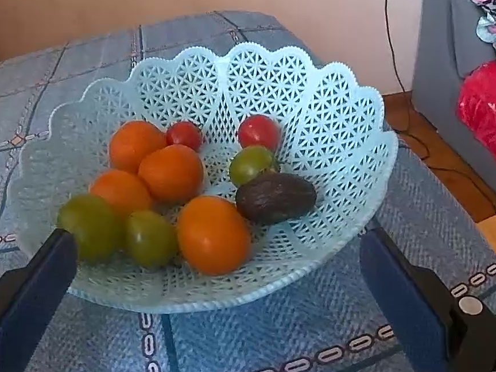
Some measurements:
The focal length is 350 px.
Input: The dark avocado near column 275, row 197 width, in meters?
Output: Best guess: 0.027 meters.
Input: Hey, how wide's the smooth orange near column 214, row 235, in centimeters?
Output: Looks like 3.4 centimeters.
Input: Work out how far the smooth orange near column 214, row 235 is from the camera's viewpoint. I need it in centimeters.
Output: Maybe 16.0 centimeters.
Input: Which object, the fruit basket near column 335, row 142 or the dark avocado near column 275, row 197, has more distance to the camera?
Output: the fruit basket
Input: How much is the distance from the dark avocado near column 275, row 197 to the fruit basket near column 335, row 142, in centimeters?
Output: Around 6.5 centimeters.
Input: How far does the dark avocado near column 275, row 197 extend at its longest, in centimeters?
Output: Best guess, 4.0 centimeters.
